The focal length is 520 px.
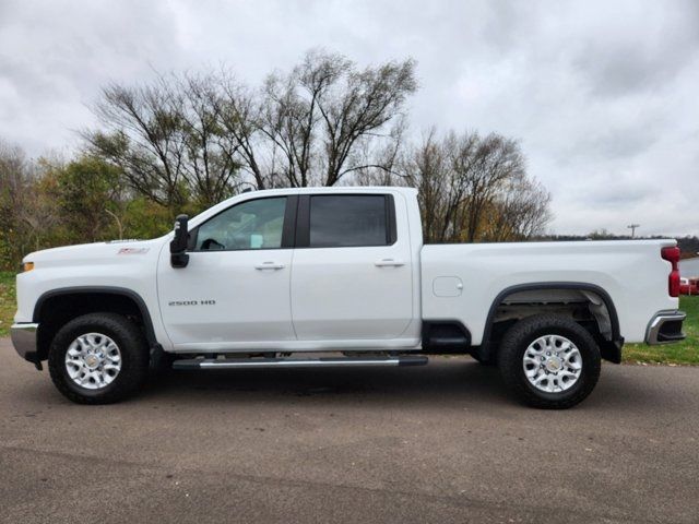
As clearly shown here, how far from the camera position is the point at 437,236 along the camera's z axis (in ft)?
91.4

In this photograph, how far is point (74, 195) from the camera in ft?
73.7

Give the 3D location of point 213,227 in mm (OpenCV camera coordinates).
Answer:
(-1265, -320, 4863)

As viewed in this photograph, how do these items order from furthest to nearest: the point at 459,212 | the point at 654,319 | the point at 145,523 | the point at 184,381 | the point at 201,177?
the point at 459,212 → the point at 201,177 → the point at 184,381 → the point at 654,319 → the point at 145,523

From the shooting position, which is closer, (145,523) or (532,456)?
(145,523)

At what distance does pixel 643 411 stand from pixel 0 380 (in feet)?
21.3

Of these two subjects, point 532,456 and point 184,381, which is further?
point 184,381

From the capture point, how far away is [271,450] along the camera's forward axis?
372cm

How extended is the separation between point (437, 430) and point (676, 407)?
2.37 metres

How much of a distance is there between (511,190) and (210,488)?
36640mm

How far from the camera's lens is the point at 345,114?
29953mm

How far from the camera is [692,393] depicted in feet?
17.1

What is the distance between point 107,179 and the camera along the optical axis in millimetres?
23672

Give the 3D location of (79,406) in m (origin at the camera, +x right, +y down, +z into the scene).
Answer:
(-2.45, 1.31, 4.74)

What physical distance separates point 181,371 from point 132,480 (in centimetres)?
301

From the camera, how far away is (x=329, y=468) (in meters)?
3.42

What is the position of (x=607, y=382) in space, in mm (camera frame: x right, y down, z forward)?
(2770, 1294, 5605)

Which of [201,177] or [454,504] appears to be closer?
[454,504]

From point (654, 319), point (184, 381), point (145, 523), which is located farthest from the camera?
point (184, 381)

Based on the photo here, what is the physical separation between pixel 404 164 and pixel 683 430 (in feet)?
98.1

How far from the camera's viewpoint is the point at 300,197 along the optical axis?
495cm

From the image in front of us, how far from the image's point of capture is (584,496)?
10.1ft

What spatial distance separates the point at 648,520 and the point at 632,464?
0.78 meters
